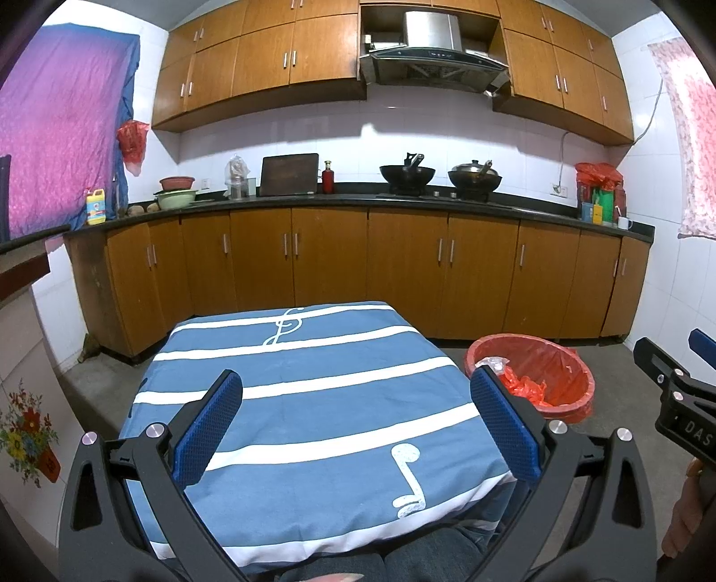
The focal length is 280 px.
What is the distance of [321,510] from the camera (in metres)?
0.209

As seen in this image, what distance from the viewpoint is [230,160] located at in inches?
61.56

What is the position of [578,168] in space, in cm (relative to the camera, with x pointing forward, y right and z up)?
(140.2, 163.9, 91.0)

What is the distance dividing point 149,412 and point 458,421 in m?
0.456

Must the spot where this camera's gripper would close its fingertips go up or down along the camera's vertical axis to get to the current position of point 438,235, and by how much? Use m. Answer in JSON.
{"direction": "up", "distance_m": 0.298}

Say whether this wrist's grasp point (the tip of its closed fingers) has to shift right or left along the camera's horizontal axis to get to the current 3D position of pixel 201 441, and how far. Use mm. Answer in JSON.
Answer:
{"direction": "left", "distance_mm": 52}

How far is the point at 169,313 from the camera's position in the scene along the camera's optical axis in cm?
138.5

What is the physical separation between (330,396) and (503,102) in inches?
74.47

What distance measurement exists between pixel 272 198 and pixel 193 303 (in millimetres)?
869

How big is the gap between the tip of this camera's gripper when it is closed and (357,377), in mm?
323

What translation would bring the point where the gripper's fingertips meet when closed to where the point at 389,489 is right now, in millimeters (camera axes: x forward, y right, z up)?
(105, 34, -175)

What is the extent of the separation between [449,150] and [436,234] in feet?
2.582

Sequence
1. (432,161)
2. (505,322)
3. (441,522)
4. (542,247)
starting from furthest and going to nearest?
(432,161) > (505,322) > (542,247) > (441,522)

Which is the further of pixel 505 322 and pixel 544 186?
pixel 544 186

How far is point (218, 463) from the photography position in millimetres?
245

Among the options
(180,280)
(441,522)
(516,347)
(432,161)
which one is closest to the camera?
(441,522)

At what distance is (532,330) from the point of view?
1345 mm

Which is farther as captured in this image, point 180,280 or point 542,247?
point 180,280

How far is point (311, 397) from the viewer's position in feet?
1.259

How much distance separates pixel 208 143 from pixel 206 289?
49.76 inches

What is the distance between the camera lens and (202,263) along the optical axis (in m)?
1.474

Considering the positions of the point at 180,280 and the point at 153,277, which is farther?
the point at 180,280

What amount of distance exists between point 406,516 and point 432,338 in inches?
51.72

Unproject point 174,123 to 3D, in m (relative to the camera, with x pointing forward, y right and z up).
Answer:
(1.483, -1.416, 1.296)

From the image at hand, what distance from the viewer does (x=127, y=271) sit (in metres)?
1.045

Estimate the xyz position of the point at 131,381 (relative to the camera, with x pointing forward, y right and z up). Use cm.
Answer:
(101.2, -117.5, -46.8)

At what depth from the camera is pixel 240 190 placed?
5.529ft
